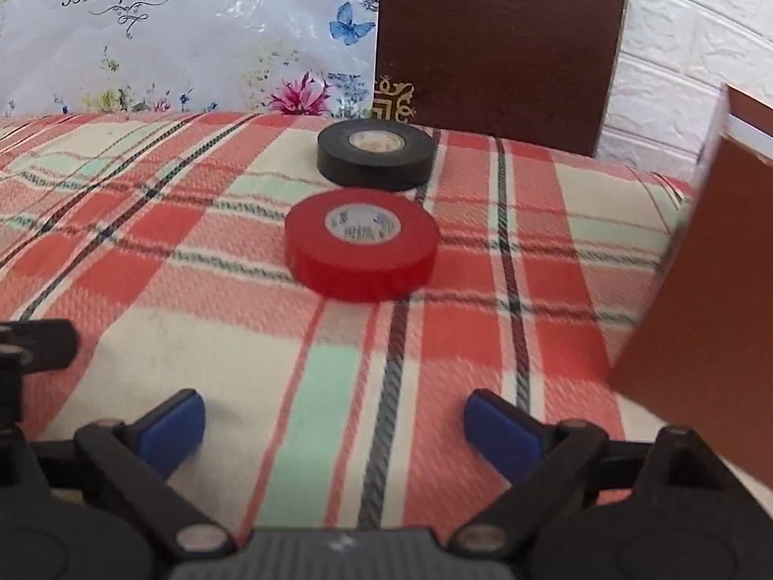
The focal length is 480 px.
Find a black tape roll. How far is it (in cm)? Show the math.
Position in the image: (373, 153)
Edges: (318, 148), (433, 160)
Size in pixels = √((433 - 318)² + (160 - 148)²) = 116 px
True size ≈ 7.1 cm
Distance = focal length × true size / size in pixels = 480 × 7.1 / 116 = 29.4 cm
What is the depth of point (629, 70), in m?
0.34
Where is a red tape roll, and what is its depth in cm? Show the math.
Position in the image: (355, 246)
Edges: (285, 245), (438, 245)
Size in pixels = 438 - 285 = 153 px
True size ≈ 6.8 cm
Distance = focal length × true size / size in pixels = 480 × 6.8 / 153 = 21.3 cm
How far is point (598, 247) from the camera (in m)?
0.24
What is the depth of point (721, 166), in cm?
9.9
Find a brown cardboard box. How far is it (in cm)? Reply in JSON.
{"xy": [731, 352], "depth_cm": 11.7}
